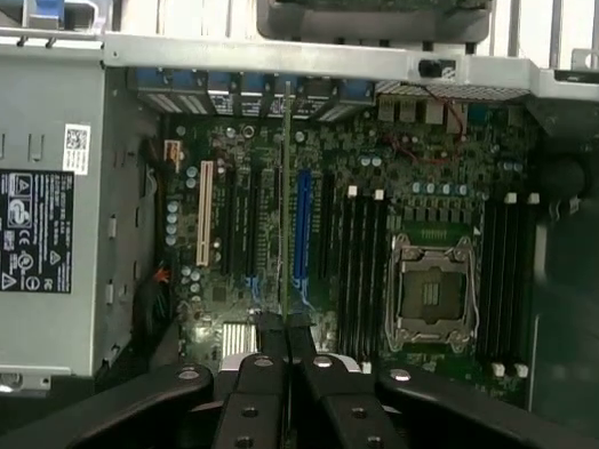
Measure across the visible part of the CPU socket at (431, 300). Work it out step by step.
Real size ~ 8.3 cm
Endpoints: (430, 343), (433, 247)
Apparent size = sqrt((433 - 430)**2 + (343 - 247)**2) = 96 px
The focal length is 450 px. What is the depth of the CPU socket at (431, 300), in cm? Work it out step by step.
Depth = focal length * real size / apparent size = 450 * 8.3 / 96 = 38.9 cm
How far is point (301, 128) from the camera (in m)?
0.383
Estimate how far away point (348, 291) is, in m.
0.386
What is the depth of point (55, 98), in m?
0.231
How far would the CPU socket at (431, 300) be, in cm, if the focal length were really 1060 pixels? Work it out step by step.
Depth = focal length * real size / apparent size = 1060 * 8.3 / 96 = 91.6 cm
